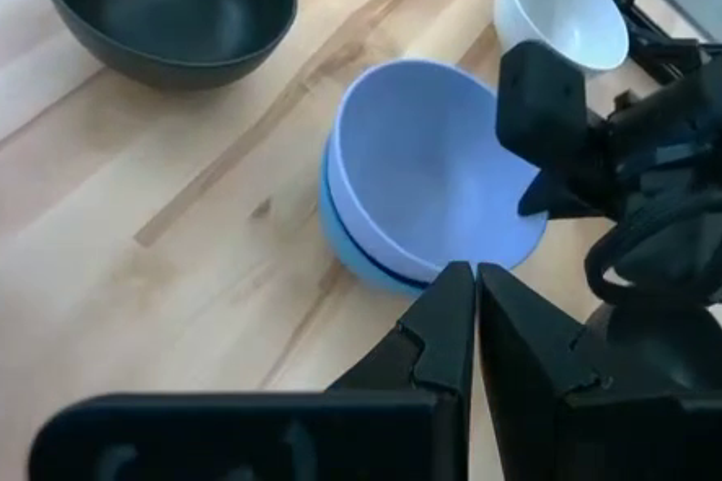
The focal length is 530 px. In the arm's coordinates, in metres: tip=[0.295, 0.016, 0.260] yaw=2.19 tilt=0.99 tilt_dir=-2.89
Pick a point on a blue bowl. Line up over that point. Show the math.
Blue bowl: at (349, 247)
Spot straight below the gripper: (229, 428)
Gap right in the image: about 0.038 m
Gap up in the image: about 0.095 m
Image right, in the arm's axes = (cos(yaw), sin(yaw)) = (cos(2.19), sin(2.19)) = (-0.580, 0.814)
Image up, in the arm's axes = (-sin(yaw), cos(yaw)) = (-0.814, -0.580)
Move = gap right * image right + gap up * image up = 0.038 * (-0.580, 0.814) + 0.095 * (-0.814, -0.580) = (-0.099, -0.024) m
Goal = tip + move = (0.295, 0.016) + (-0.099, -0.024) = (0.196, -0.008) m
Length of the move = sqrt((-0.099)^2 + (-0.024)^2) = 0.102 m
Already lined up (within 0.02 m)? 0.102 >= 0.02, so no
